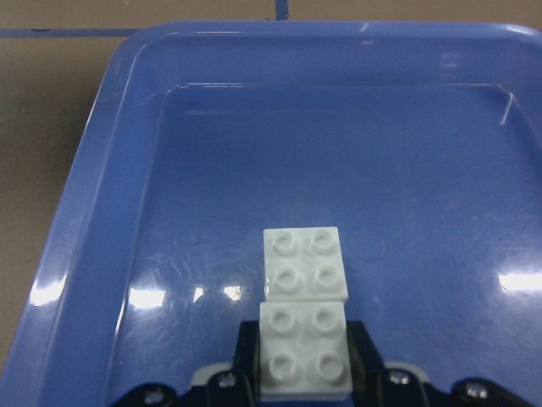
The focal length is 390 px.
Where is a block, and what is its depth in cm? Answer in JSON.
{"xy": [303, 258], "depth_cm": 16.2}
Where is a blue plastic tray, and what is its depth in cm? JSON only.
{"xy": [394, 133], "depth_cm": 22.9}
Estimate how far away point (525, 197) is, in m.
0.20
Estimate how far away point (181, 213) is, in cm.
19.7
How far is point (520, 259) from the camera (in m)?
0.18
